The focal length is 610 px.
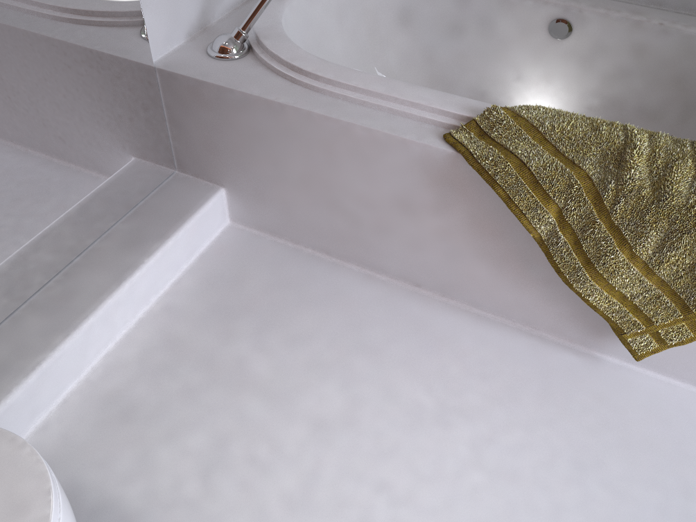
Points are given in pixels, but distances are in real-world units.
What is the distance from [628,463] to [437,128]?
834 millimetres

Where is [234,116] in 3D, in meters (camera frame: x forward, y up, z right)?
(1.54, 0.36, -0.28)

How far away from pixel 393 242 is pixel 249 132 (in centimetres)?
46

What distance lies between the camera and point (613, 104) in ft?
6.39

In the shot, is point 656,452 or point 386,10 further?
point 386,10

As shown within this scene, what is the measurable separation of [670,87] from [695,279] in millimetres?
873

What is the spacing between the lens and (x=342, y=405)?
4.56 feet

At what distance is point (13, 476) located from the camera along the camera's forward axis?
80 cm

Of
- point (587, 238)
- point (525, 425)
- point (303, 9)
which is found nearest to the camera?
point (587, 238)

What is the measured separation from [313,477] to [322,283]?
1.80 ft

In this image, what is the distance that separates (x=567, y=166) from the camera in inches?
49.3

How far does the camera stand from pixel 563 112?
134cm

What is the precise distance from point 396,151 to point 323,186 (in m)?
0.25

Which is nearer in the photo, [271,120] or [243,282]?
[271,120]

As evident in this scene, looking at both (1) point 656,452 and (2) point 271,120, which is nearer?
(1) point 656,452

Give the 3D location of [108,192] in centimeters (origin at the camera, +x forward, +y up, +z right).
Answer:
(154, 17, -60)

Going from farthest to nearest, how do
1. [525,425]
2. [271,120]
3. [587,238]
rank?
[271,120]
[525,425]
[587,238]

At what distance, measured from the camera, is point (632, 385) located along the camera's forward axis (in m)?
1.45

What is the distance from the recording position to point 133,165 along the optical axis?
62.7 inches

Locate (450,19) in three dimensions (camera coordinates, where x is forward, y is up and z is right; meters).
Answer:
(2.02, 0.79, 0.34)

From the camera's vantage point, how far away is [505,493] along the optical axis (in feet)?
4.11

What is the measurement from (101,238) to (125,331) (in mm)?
252

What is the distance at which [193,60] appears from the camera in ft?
5.19
